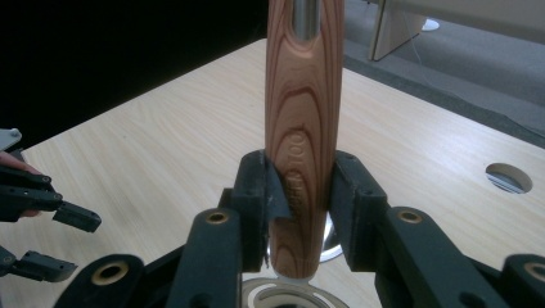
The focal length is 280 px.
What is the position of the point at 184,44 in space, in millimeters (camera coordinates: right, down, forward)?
(-333, -418, 1060)

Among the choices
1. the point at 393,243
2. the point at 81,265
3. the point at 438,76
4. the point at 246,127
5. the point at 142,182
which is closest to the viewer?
the point at 393,243

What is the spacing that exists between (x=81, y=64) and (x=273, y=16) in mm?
1011

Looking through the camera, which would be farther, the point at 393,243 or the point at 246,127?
the point at 246,127

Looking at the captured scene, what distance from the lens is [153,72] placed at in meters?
1.033

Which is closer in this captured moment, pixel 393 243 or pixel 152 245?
pixel 393 243

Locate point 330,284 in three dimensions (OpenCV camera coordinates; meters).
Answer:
(0.059, 0.131, 0.279)

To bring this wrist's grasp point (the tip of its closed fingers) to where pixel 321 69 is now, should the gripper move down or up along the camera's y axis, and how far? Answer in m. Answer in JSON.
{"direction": "up", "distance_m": 0.030}

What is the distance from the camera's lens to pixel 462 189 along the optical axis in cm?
35.1

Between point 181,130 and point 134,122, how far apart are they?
0.093 m

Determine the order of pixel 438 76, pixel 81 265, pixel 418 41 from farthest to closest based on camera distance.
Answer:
pixel 418 41 → pixel 438 76 → pixel 81 265

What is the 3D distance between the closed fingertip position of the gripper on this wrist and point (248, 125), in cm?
35.2

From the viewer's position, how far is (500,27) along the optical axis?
1.299 m

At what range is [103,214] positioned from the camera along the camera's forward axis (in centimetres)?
35.5

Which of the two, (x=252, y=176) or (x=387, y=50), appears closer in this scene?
(x=252, y=176)

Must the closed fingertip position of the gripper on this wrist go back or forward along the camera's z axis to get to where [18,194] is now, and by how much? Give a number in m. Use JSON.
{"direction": "forward", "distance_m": 0.142}

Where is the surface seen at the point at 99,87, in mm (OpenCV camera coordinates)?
(-579, -222, 933)

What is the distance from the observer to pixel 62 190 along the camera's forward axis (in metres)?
0.387

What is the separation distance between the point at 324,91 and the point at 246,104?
1.399 ft

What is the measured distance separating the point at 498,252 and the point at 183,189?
0.372m

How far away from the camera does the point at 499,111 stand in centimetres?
145.2

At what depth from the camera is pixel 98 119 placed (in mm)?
490

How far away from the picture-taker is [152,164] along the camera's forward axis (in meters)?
0.408

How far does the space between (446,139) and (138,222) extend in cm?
44.2

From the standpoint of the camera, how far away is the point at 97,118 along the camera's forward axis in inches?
19.48

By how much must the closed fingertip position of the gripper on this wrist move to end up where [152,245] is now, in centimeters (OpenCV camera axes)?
(-14.7, 10.0, 20.8)

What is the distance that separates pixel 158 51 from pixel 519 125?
5.552ft
